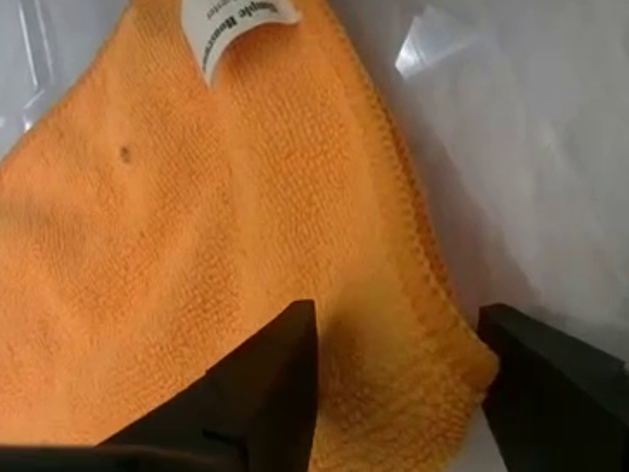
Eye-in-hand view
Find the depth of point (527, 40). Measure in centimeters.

About 10.2 cm.

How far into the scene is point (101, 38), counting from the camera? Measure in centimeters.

About 16.8 cm.

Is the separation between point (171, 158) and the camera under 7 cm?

No.

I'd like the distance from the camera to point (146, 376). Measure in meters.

About 0.136 m.

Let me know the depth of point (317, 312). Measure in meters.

About 0.108 m.

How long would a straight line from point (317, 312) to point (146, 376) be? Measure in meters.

About 0.053 m.

